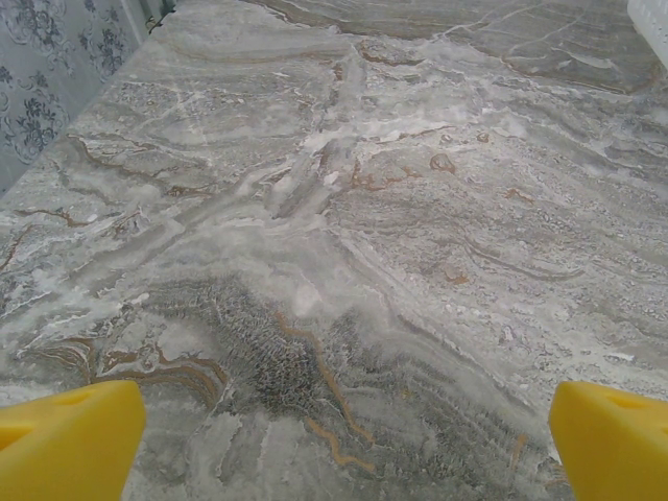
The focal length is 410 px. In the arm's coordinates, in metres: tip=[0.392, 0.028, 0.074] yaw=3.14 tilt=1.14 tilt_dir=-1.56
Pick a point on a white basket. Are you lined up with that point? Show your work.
White basket: pixel (652, 28)
Going straight down, the gripper lands at: (350, 463)
Error right in the image ~ 0.204 m
Error up in the image ~ 0.252 m
Image right, in the arm's axes = (cos(yaw), sin(yaw)) = (cos(3.14), sin(3.14)) = (-1.000, 0.002)
Image up, in the arm's axes = (-sin(yaw), cos(yaw)) = (-0.002, -1.000)
Move = error right * image right + error up * image up = 0.204 * (-1.000, 0.002) + 0.252 * (-0.002, -1.000) = (-0.205, -0.252) m
New position = tip + move = (0.392, 0.028) + (-0.205, -0.252) = (0.187, -0.224) m
Length of the move = sqrt((-0.205)**2 + (-0.252)**2) = 0.325 m
Lined up (within 0.02 m)? 0.325 >= 0.02, so no
